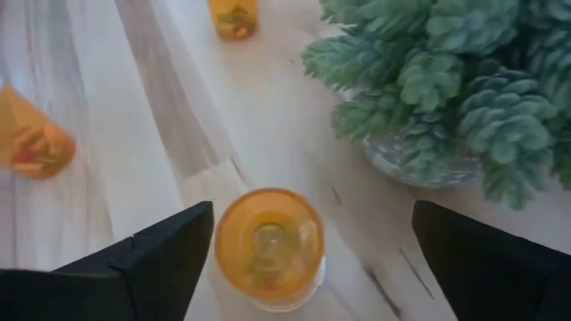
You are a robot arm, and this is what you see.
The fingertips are 2.4in off the table.
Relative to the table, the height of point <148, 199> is 0.0in.
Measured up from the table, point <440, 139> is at 3.2in.
